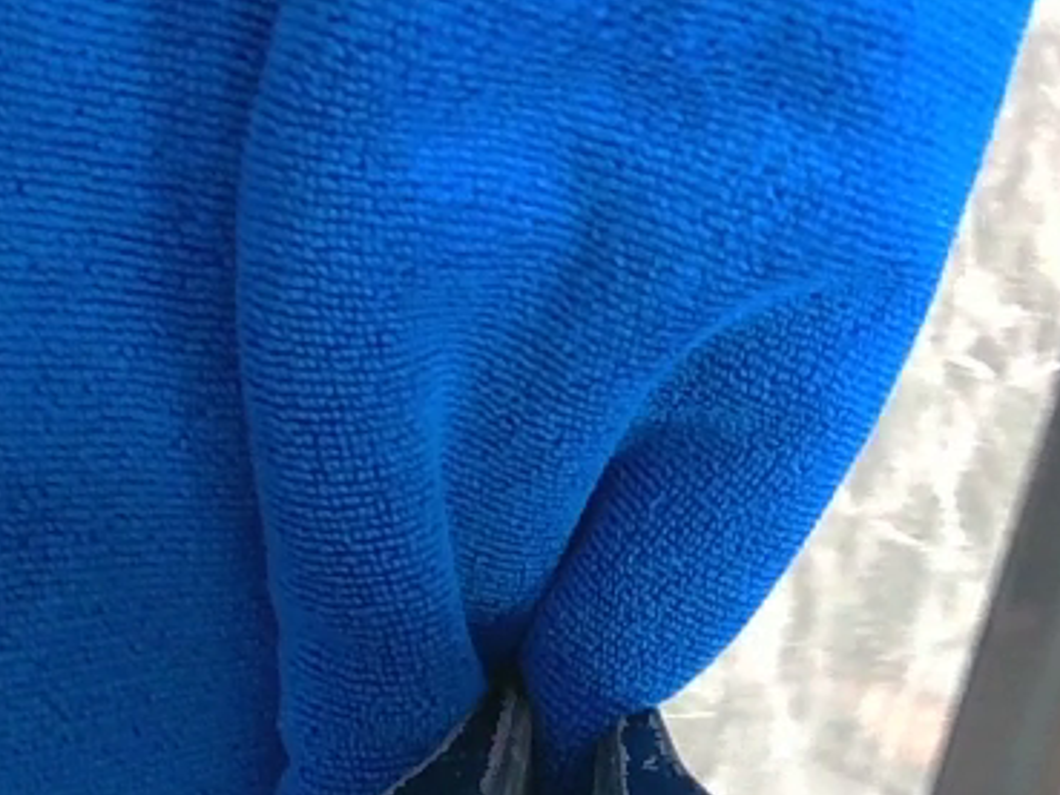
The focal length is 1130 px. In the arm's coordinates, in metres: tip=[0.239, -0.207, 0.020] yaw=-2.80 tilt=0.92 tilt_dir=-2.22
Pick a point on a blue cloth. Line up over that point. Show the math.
Blue cloth: pixel (291, 302)
Spot straight below the gripper: (496, 653)
Offset right in the picture ≈ -0.036 m
Offset up in the picture ≈ 0.057 m
Picture right, in the arm's axes = (cos(yaw), sin(yaw)) = (cos(-2.80), sin(-2.80)) = (-0.942, -0.335)
Picture up, in the arm's axes = (-sin(yaw), cos(yaw)) = (0.335, -0.942)
Move = offset right × picture right + offset up × picture up = -0.036 × (-0.942, -0.335) + 0.057 × (0.335, -0.942) = (0.053, -0.042) m
Goal = tip + move = (0.239, -0.207) + (0.053, -0.042) = (0.292, -0.249) m
Distance to move = √(0.053² + (-0.042)²) = 0.068 m
Lined up already (within 0.02 m)? 0.068 ≥ 0.02, so no
